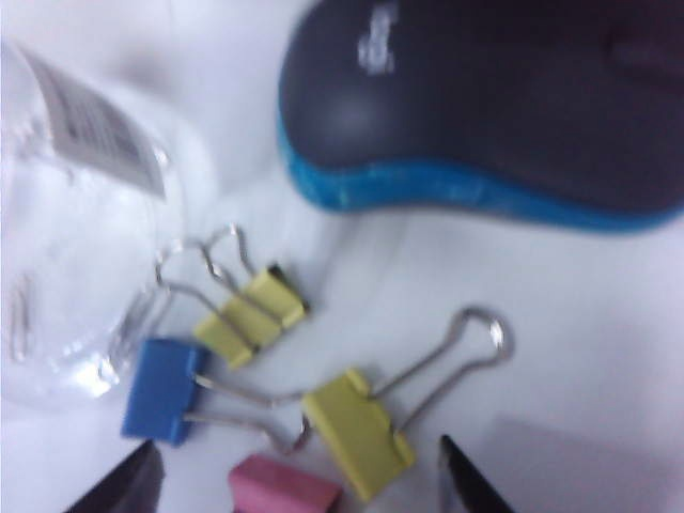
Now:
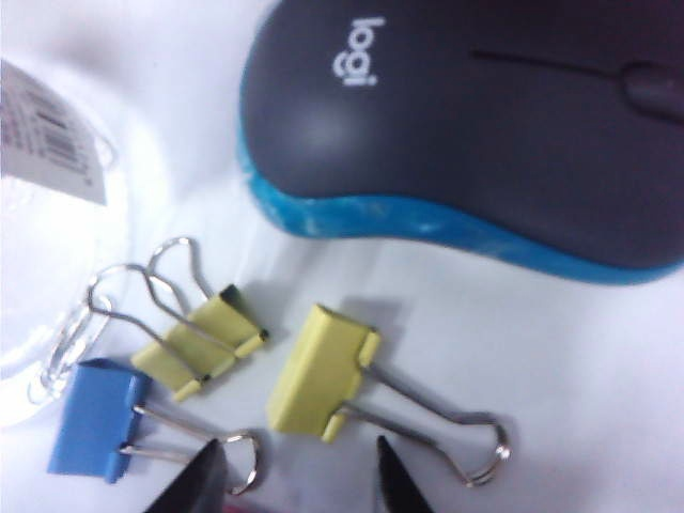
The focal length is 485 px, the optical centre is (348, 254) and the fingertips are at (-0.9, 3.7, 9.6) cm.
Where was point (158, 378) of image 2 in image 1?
[215, 349]
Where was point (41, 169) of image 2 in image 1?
[113, 164]
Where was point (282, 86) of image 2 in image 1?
[315, 77]
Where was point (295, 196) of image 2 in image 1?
[329, 174]
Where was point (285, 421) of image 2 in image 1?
[326, 387]
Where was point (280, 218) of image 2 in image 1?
[317, 196]
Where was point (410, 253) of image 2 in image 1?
[435, 223]
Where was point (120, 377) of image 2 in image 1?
[181, 349]
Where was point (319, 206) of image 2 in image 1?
[351, 181]
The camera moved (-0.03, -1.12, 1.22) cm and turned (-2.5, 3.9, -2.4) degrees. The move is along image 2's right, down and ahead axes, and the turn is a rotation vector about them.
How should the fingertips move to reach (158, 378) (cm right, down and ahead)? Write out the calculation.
In image 1: (215, 349)
Lens distortion: small
With the camera's turn undone = (215, 349) rotated by (2.5, -3.9, 2.4) degrees = (176, 323)
Parallax in y = 323 - 378 = -55 px
Pixels from centre = 323 - 254 = 69 px
Depth = (focal length × move down - pixels from centre × move ahead) / parallax = (485 × (-1.12) - 69 × 1.22) / (-55) = (-543.2 - 84.18) / (-55) = -627.38 / (-55) = 11.4 cm
Right of the camera = (x - centre x) × depth / focal length = (158 - 348) × 11.4 / 485 = -4.5 cm
Down from the camera = (y - centre y) × depth / focal length = (378 - 254) × 11.4 / 485 = 2.9 cm
Offset = (right, down, depth) - fingertips = (-4.5, 2.9, 11.4) - (-0.9, 3.7, 9.6) = (-3.6, -0.8, 1.8) cm
Is that point where the fingertips would close? no
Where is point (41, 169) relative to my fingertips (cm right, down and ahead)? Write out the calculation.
In image 1: (113, 164)
Lens distortion: small
With the camera's turn undone = (113, 164) rotated by (2.5, -3.9, 2.4) degrees = (73, 127)
Parallax in y = 127 - 169 = -42 px
Pixels from centre = 127 - 254 = -127 px
Depth = (focal length × move down - pixels from centre × move ahead) / parallax = (485 × (-1.12) - (-127) × 1.22) / (-42) = (-543.2 - (-154.94)) / (-42) = -388.26 / (-42) = 9.2 cm
Right of the camera = (x - centre x) × depth / focal length = (41 - 348) × 9.2 / 485 = -5.8 cm
Down from the camera = (y - centre y) × depth / focal length = (169 - 254) × 9.2 / 485 = -1.6 cm
Offset = (right, down, depth) - fingertips = (-5.8, -1.6, 9.2) - (-0.9, 3.7, 9.6) = (-4.9, -5.3, -0.4) cm
Is that point where the fingertips would close? no
